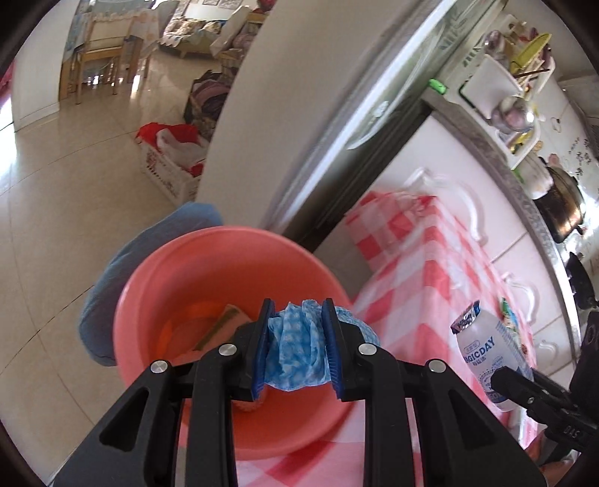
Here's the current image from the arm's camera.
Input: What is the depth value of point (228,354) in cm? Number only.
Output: 7.5
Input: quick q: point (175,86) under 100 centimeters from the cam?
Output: no
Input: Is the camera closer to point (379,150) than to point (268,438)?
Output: no
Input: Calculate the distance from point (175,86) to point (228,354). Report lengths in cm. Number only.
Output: 238.6
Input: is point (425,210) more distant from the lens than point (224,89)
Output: no
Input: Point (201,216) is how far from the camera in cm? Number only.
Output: 25.3
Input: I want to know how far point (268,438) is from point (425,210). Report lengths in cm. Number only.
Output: 48.2
